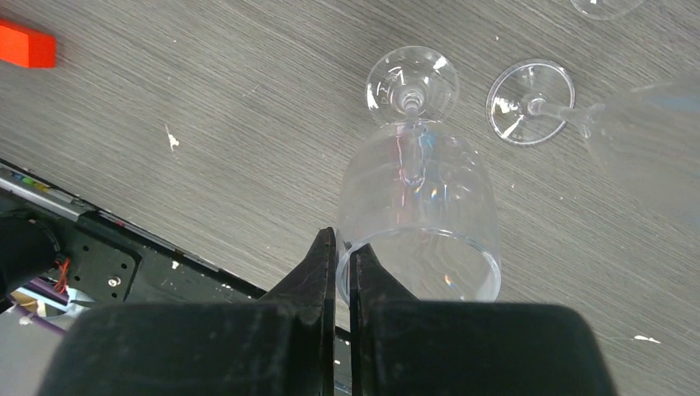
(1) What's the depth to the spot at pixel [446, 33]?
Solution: Approx. 0.27 metres
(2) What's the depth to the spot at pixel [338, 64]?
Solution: Approx. 0.28 metres
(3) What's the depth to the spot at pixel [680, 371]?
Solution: Approx. 0.37 metres
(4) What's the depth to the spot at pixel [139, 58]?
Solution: Approx. 0.29 metres
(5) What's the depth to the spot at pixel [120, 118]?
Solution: Approx. 0.31 metres
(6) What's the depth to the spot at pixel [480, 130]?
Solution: Approx. 0.30 metres
